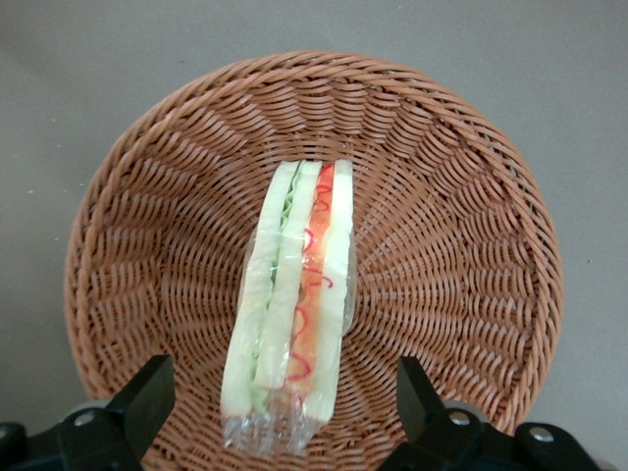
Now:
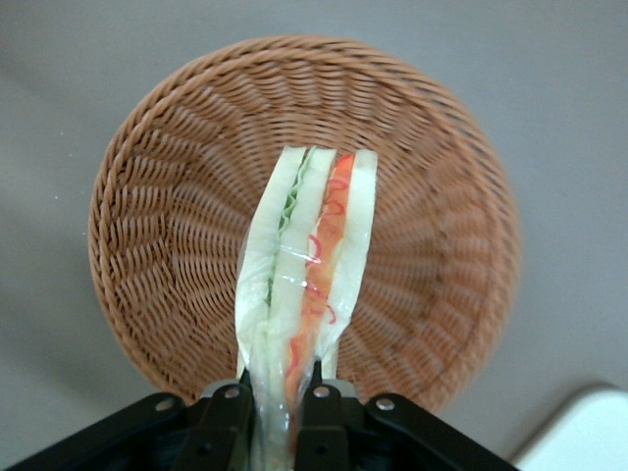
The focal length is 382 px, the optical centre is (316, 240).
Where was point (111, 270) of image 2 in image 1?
[90, 287]
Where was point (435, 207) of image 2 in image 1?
[464, 261]
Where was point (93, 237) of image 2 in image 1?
[75, 246]
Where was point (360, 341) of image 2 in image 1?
[363, 398]
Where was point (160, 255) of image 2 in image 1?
[148, 276]
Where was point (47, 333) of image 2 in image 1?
out of view
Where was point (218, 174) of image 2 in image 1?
[233, 192]
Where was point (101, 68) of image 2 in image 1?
[116, 55]
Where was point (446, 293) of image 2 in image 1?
[467, 356]
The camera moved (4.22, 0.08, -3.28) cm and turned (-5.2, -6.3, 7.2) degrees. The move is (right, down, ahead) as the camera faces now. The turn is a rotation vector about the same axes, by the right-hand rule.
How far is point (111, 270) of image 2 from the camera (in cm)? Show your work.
Match in image 1: (90, 287)
Lens distortion: small
With the camera's turn undone = (90, 287) rotated by (5.2, 6.3, -7.2) degrees = (150, 274)
Disparity in x = 150 - 111 = 39 px
Pixels from centre = 150 - 316 = -166 px
Depth = (focal length * move right - pixels from centre * move ahead) / disparity = (382 * 4.22 - (-166) * (-3.28)) / 39 = (1612.04 - 544.48) / 39 = 1067.56 / 39 = 27.4 cm
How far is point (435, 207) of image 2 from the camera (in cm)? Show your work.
Match in image 1: (464, 261)
Lens distortion: small
With the camera's turn undone = (464, 261) rotated by (5.2, 6.3, -7.2) degrees = (514, 204)
Disparity in x = 514 - 435 = 79 px
Pixels from centre = 514 - 316 = 198 px
Depth = (focal length * move right - pixels from centre * move ahead) / disparity = (382 * 4.22 - 198 * (-3.28)) / 79 = (1612.04 - (-649.44)) / 79 = 2261.48 / 79 = 28.6 cm
